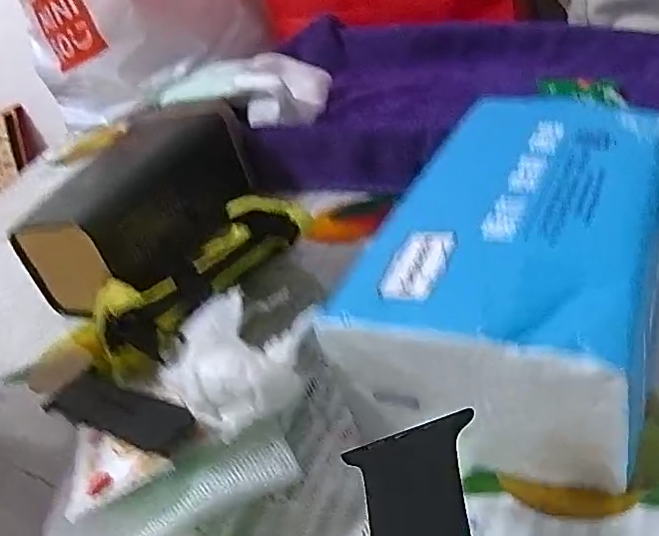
Which of the spot at (482,156) or the spot at (306,17) is the shorter distance from the camera? Answer in a sentence. Comparing the spot at (482,156) with the spot at (306,17), the nearer to the camera is the spot at (482,156).
How far do you reckon the spot at (274,224) is from the spot at (482,156)? Answer in a sentence. As the crow flies, the spot at (274,224) to the spot at (482,156) is 89 mm.
What's nearer the camera in this picture, the spot at (388,132) or the spot at (531,351)? Answer in a sentence. Comparing how far the spot at (388,132) and the spot at (531,351) are from the camera, the nearer is the spot at (531,351).
Is the spot at (369,390) at a shallower depth than the spot at (274,224)? Write 1 for yes and 0 for no. 1
i need the depth for the spot at (636,227)
Answer in a sentence. The distance from the camera to the spot at (636,227) is 166 mm.
